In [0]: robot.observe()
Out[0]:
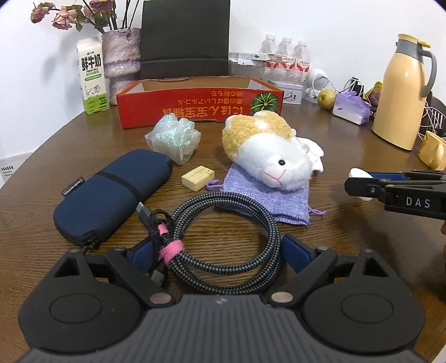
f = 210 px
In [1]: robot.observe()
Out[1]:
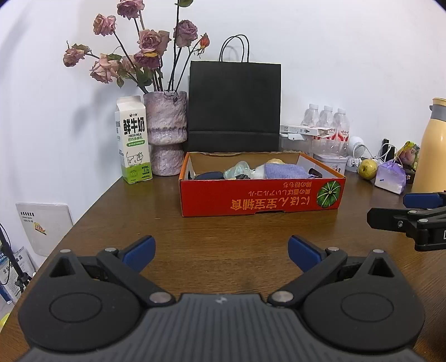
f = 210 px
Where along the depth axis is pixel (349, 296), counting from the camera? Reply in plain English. 5.2 centimeters from the camera.
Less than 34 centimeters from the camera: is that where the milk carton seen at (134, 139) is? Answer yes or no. no
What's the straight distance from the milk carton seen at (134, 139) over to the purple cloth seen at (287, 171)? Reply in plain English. Somewhere around 38.3 centimeters.
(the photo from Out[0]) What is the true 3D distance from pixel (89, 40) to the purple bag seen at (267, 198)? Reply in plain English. roughly 63.3 centimeters
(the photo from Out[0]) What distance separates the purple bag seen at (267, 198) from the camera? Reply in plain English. The depth is 19.8 centimeters.
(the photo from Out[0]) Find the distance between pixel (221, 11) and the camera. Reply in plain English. It's 42.3 centimeters away.
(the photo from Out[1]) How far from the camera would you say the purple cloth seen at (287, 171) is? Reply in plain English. I'd say 44.1 centimeters.
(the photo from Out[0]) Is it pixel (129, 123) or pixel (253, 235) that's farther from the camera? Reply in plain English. Probably pixel (129, 123).
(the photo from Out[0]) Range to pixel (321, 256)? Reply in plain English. About 8.6 centimeters.
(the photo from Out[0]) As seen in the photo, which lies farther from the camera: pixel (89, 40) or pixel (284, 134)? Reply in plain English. Pixel (89, 40) is deeper.
